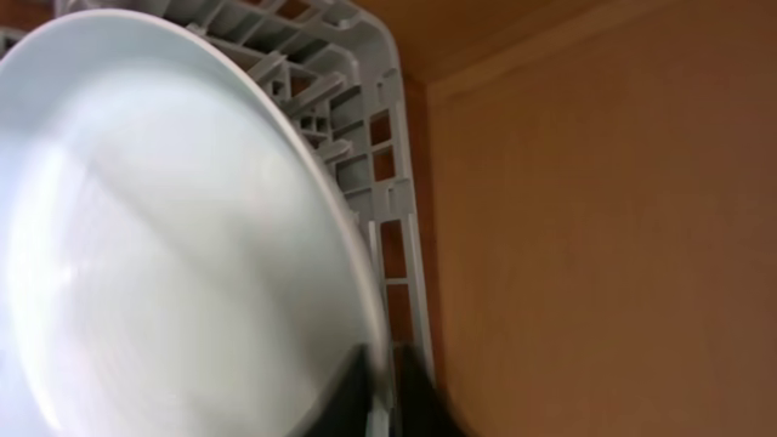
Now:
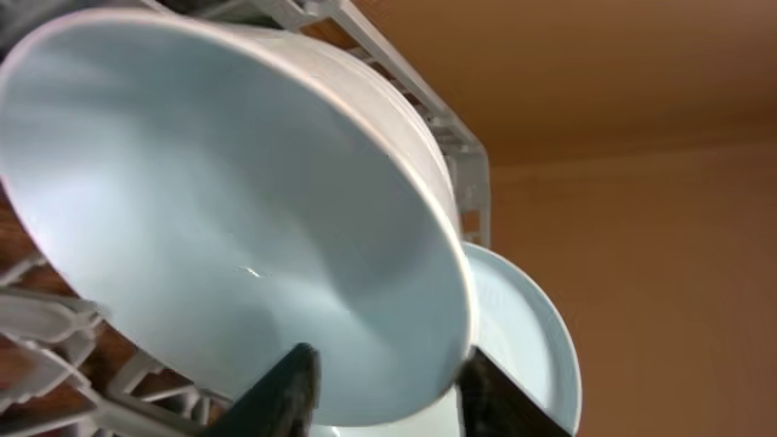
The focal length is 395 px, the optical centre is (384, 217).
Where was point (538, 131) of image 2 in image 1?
out of view
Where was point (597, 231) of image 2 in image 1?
[613, 114]
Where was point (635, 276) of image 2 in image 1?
[680, 169]
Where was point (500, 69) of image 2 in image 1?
out of view
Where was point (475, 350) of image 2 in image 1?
on the gripper
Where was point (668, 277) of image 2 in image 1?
[739, 159]
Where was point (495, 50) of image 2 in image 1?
out of view
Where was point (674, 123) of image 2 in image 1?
out of view
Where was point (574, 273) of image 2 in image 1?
[585, 185]
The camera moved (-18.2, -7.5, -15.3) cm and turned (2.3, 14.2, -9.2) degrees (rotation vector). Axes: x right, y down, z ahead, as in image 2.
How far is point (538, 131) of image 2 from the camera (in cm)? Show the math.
Match in image 1: out of view, so can't triangulate
Depth ≈ 54.0 cm
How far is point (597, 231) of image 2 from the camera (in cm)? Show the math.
Match in image 1: (613, 114)
Lens distortion: small
Without the rotation = (613, 114) rotated by (-2.3, -14.2, 9.2) degrees = (506, 167)
Parallax in x = 506 − 597 = -91 px
Pixels from centre = 506 − 384 = 122 px
Depth = (focal length × move right − pixels from centre × move ahead) / parallax = (395 × (-18.2) − 122 × (-15.3)) / (-91) = (-7189 − (-1866.6)) / (-91) = -5322.4 / (-91) = 58.5 cm
